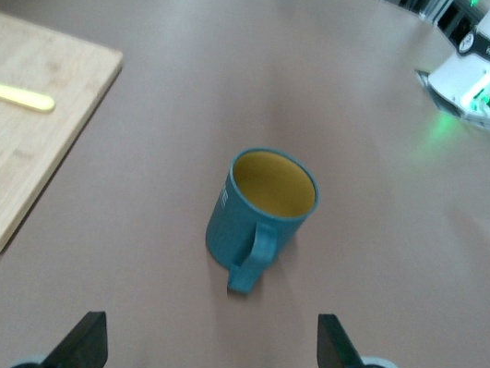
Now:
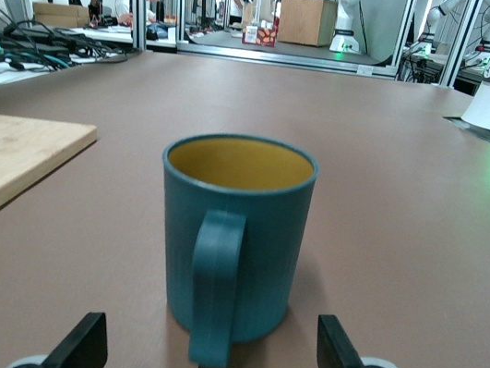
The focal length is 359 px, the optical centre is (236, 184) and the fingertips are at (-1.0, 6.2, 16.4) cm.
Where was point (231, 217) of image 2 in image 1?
[270, 229]
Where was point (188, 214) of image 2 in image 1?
[243, 219]
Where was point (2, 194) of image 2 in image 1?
[72, 137]
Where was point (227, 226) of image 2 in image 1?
[269, 236]
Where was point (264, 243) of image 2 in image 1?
[281, 238]
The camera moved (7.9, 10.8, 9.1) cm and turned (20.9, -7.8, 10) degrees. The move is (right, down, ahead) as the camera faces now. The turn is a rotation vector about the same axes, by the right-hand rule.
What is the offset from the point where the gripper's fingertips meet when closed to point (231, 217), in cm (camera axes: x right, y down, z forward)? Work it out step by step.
Same point in image 1: (270, 229)
Lens distortion: small
Corrected for the turn = (270, 229) rotated by (-20.9, 7.8, -10) degrees = (349, 365)
Shift in y = 365 - 217 = 148 px
Pixels from centre = 365 - 184 = 181 px
Depth = (focal length * move down - pixels from centre * move ahead) / shift = (359 * 10.8 - 181 * 9.1) / 148 = (3877.2 - 1647.1) / 148 = 2230.1 / 148 = 15.1 cm
Right of the camera = (x - centre x) * depth / focal length = (231 - 236) * 15.1 / 359 = -0.2 cm
Down from the camera = (y - centre y) * depth / focal length = (217 - 184) * 15.1 / 359 = 1.4 cm
From the fingertips = (right, down, depth) - fingertips = (-0.2, 1.4, 15.1) - (-1.0, 6.2, 16.4) = (0.8, -4.8, -1.3) cm
Would closing now pinch that exact spot? no
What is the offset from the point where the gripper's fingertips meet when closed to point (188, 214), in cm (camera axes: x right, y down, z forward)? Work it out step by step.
Same point in image 1: (243, 219)
Lens distortion: small
Corrected for the turn = (243, 219) rotated by (-20.9, 7.8, -10) degrees = (315, 357)
Shift in y = 357 - 214 = 143 px
Pixels from centre = 357 - 184 = 173 px
Depth = (focal length * move down - pixels from centre * move ahead) / shift = (359 * 10.8 - 173 * 9.1) / 143 = (3877.2 - 1574.3) / 143 = 2302.9 / 143 = 16.1 cm
Right of the camera = (x - centre x) * depth / focal length = (188 - 236) * 16.1 / 359 = -2.2 cm
Down from the camera = (y - centre y) * depth / focal length = (214 - 184) * 16.1 / 359 = 1.3 cm
From the fingertips = (right, down, depth) - fingertips = (-2.2, 1.3, 16.1) - (-1.0, 6.2, 16.4) = (-1.2, -4.9, -0.3) cm
Would closing now pinch that exact spot? no
